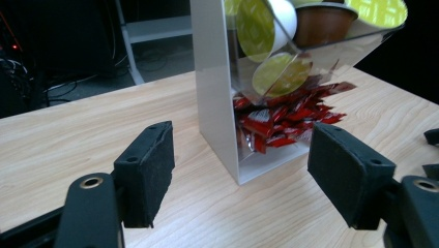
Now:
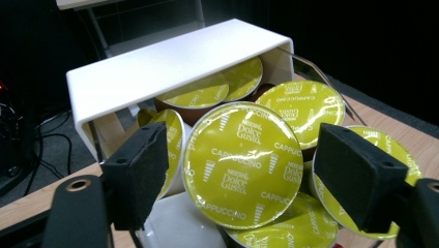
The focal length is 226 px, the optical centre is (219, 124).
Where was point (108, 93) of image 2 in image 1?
out of view
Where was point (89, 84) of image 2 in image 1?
out of view
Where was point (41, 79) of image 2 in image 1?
[57, 44]
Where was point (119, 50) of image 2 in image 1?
[134, 28]
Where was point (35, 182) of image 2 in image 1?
hidden
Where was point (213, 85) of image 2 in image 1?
out of view
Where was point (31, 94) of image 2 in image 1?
[43, 59]
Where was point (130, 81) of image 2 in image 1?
out of view
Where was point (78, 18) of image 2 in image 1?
out of view
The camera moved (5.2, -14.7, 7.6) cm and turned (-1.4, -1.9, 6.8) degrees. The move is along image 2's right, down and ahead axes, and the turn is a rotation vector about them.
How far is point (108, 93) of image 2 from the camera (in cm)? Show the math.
Same point in image 1: out of view, so can't triangulate
Depth ≈ 11.9 cm
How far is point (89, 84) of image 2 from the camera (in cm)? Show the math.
Same point in image 1: out of view, so can't triangulate
Depth ≈ 12.8 cm
